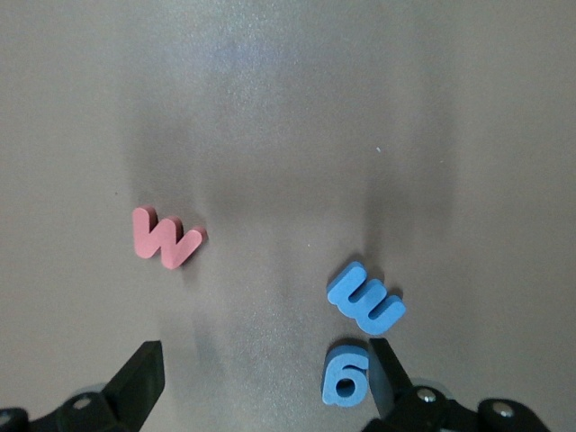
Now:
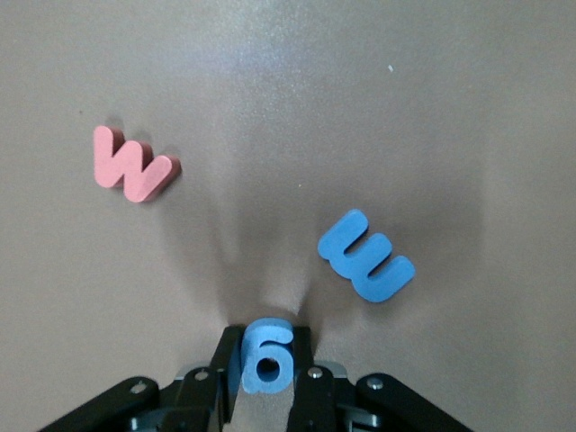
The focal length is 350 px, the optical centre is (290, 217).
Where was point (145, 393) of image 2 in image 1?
on the gripper
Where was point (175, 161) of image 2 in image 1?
[203, 232]
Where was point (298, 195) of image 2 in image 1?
[307, 253]
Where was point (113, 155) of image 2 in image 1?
[150, 231]
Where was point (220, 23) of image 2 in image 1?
[235, 117]
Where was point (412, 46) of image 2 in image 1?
[395, 131]
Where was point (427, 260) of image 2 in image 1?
[414, 297]
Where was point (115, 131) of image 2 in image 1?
[150, 211]
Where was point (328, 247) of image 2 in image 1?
[335, 295]
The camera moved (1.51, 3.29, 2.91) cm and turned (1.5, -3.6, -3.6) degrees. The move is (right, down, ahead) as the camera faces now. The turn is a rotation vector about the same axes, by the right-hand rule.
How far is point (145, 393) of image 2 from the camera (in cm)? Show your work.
Same point in image 1: it moves with the camera, so can't triangulate
Estimated depth ≈ 10.5 cm
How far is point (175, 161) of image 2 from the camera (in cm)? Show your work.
Same point in image 1: (203, 232)
Lens distortion: small
Corrected for the turn = (203, 232) rotated by (-1.5, 3.6, 3.6) degrees = (225, 236)
Shift in y = 236 - 161 = 75 px
Pixels from centre = 236 - 217 = 19 px
Depth = (focal length * move down - pixels from centre * move ahead) / shift = (350 * 3.29 - 19 * 2.91) / 75 = (1151.5 - 55.29) / 75 = 1096.21 / 75 = 14.6 cm
